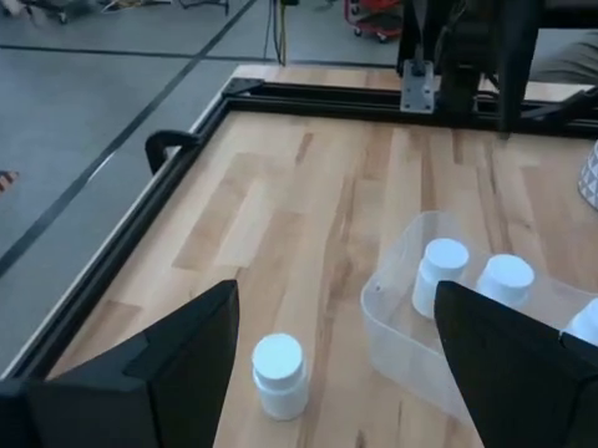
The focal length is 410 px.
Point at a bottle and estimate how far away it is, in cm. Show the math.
Position in the image: (278, 360)
Edge pixels: (254, 383), (305, 371)
Size in pixels = sqrt((305 - 254)^2 + (383 - 371)^2) = 52 px
Physical size: about 3.9 cm
Distance = focal length * physical size / size in pixels = 410 * 3.9 / 52 = 30.8 cm
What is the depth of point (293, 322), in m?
0.40
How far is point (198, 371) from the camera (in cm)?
7.5
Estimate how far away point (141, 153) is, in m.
2.58
